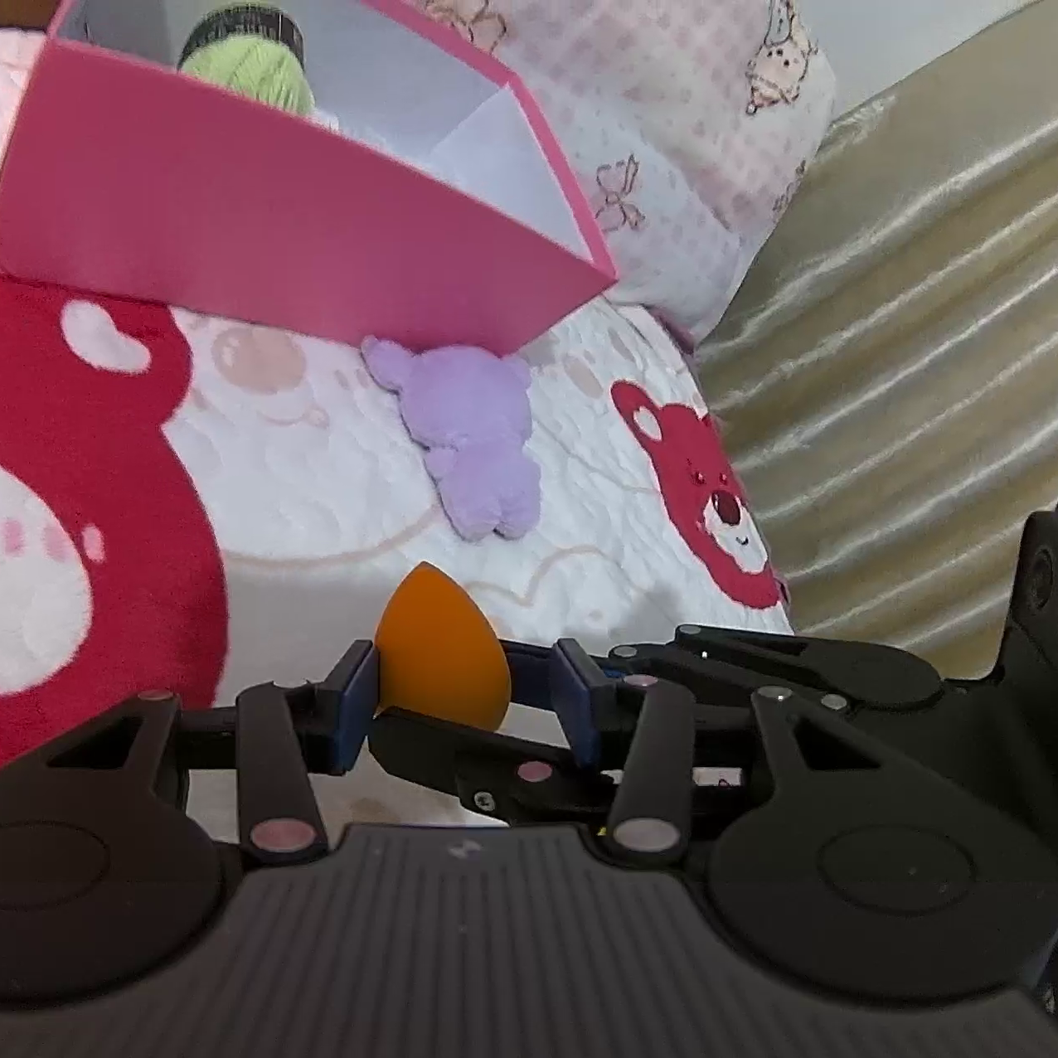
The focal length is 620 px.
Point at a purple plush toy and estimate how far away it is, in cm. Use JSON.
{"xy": [464, 405], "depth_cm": 29.9}
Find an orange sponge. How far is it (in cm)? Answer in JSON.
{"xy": [442, 657], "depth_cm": 14.7}
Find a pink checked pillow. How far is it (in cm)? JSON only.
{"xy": [691, 114], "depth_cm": 43.3}
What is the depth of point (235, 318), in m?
0.259
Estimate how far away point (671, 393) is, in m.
0.551
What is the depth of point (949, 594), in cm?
66.2
